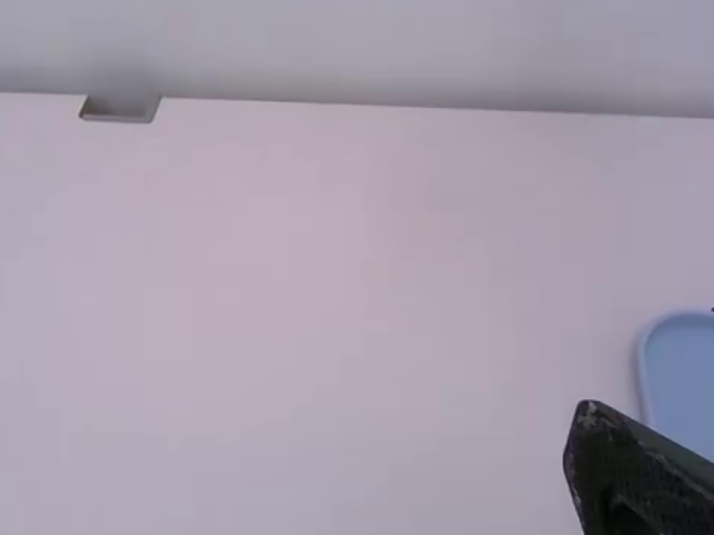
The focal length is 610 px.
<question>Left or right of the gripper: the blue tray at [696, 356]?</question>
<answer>I'm going with right.</answer>
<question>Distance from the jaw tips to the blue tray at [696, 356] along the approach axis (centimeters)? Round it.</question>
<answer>About 19 cm along the axis.</answer>
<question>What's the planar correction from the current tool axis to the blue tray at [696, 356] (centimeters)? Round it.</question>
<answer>Go 23 cm right and 14 cm down.</answer>
